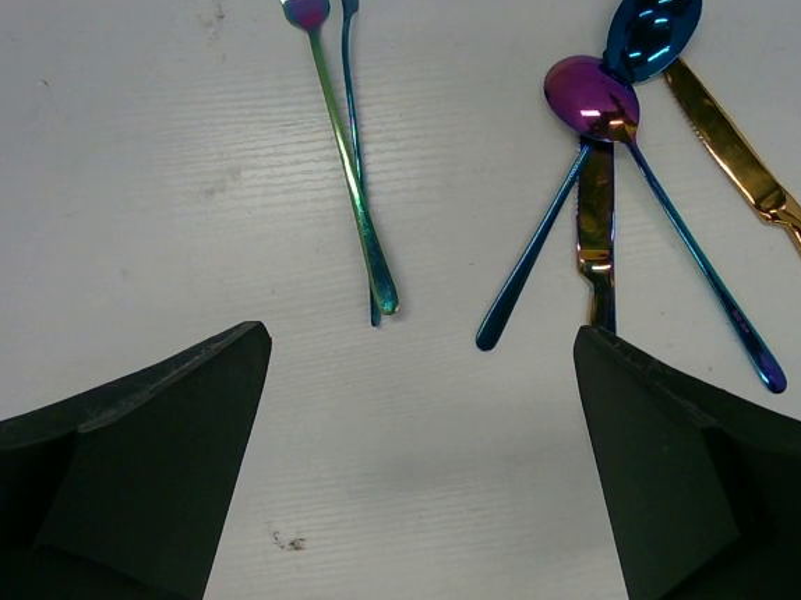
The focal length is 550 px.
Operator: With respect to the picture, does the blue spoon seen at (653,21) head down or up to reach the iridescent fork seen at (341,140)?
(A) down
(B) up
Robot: (A)
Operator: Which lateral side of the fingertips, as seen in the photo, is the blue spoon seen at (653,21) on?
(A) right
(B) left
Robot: (A)
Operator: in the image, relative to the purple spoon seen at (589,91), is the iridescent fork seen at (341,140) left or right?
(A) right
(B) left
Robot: (B)
